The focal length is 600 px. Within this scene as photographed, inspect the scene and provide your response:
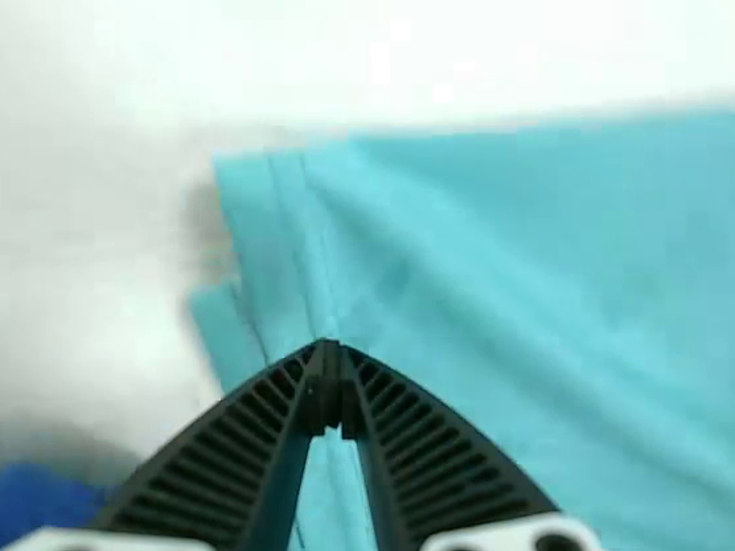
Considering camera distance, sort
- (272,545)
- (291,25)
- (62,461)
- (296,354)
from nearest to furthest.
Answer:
1. (272,545)
2. (296,354)
3. (291,25)
4. (62,461)

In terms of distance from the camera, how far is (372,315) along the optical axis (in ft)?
0.553

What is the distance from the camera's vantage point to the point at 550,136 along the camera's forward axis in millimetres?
151

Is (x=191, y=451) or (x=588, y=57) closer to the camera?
(x=191, y=451)

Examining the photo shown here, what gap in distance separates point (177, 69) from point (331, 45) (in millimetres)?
39

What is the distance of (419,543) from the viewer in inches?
3.08

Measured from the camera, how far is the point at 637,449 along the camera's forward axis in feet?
0.583

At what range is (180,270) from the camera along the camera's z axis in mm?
162

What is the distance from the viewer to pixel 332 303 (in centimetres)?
16.6

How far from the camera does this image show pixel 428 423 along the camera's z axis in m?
0.099

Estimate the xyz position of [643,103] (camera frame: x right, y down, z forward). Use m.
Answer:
(0.067, -0.042, 0.146)

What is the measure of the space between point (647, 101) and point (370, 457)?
11.0 centimetres

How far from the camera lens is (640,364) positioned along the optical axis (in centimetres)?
17.1

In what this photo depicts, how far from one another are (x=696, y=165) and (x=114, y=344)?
162mm

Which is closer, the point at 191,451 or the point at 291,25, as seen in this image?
the point at 191,451

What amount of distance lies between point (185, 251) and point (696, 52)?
136mm

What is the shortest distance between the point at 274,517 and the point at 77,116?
0.115 metres

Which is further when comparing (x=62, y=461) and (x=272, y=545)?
(x=62, y=461)

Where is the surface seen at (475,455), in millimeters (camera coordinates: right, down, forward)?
(17, 28, 92)

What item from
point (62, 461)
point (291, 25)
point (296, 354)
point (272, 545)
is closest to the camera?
point (272, 545)

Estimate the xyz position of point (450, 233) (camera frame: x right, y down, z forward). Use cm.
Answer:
(2.2, -1.1, 16.0)

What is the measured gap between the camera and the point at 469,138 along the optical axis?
5.91 inches

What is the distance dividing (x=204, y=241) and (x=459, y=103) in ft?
0.247
